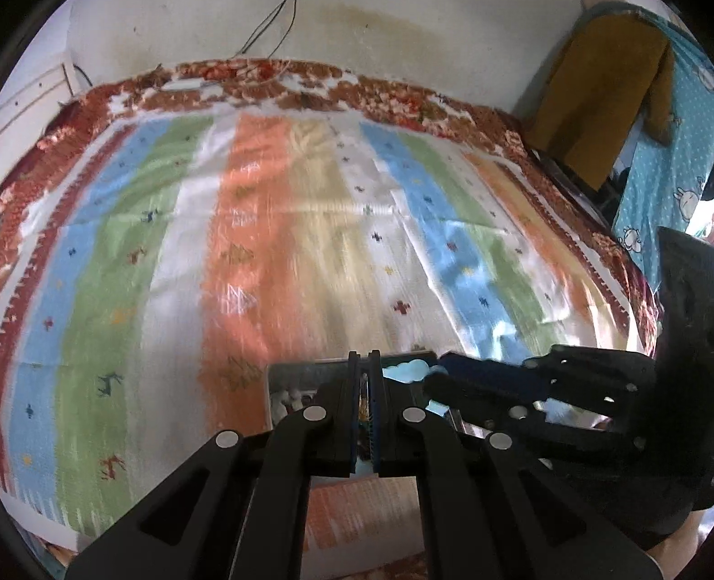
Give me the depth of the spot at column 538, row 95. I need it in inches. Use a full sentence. From the lens, the spot at column 538, row 95 is about 37.8 in away.
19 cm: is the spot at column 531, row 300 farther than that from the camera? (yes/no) yes
